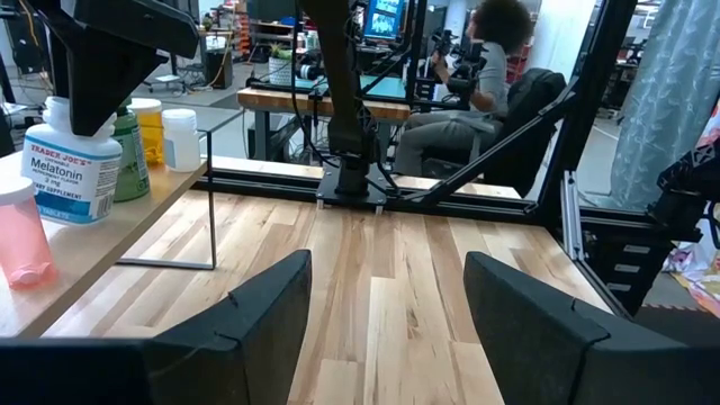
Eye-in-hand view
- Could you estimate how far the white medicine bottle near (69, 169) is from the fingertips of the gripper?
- 25.7 cm
